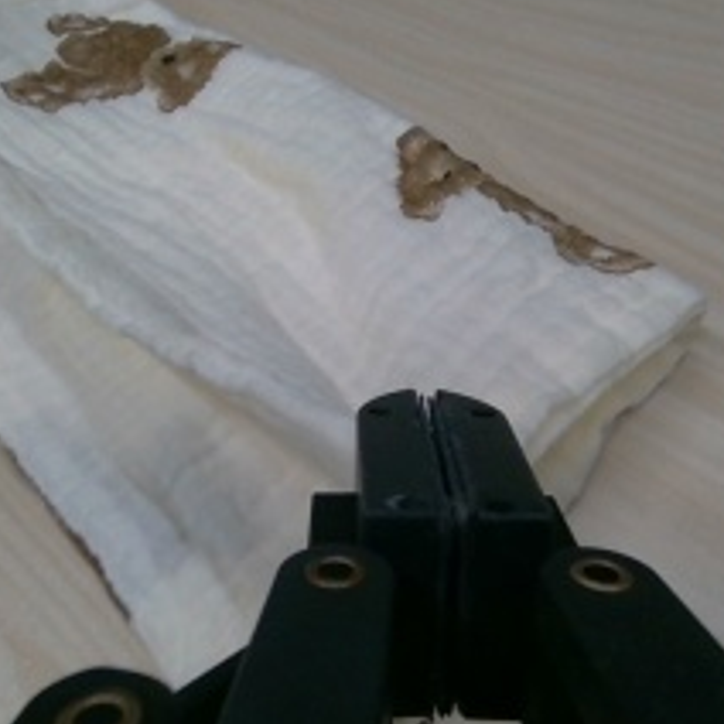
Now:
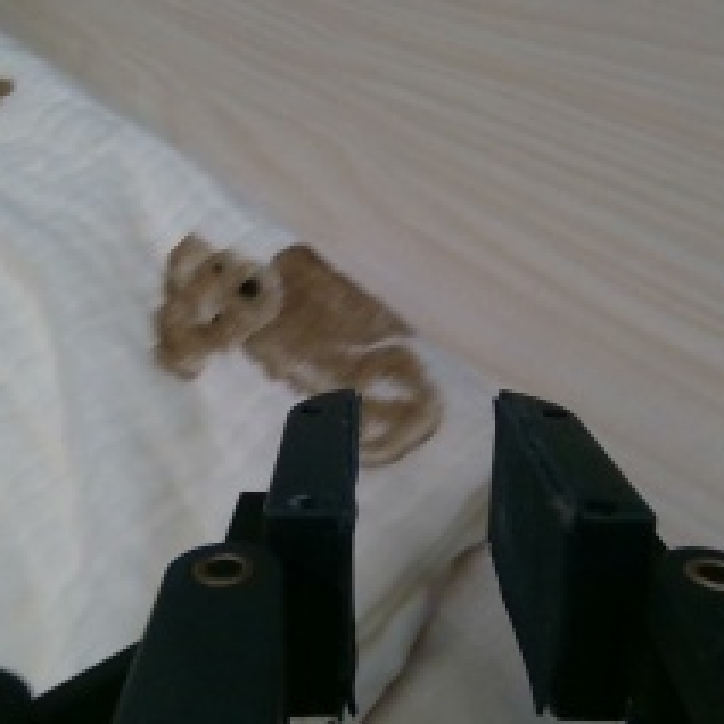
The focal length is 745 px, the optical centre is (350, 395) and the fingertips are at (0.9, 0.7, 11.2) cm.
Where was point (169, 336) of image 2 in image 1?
[410, 195]
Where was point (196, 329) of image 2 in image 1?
[431, 184]
